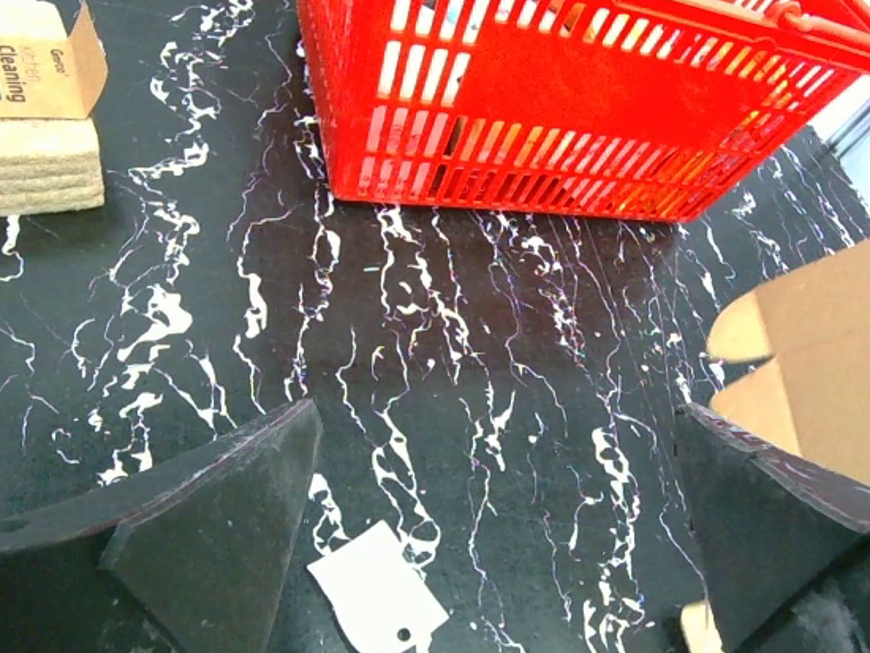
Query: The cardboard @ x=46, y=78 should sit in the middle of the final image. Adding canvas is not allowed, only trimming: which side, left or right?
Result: right
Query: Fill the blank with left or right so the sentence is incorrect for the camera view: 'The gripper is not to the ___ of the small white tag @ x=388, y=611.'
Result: right
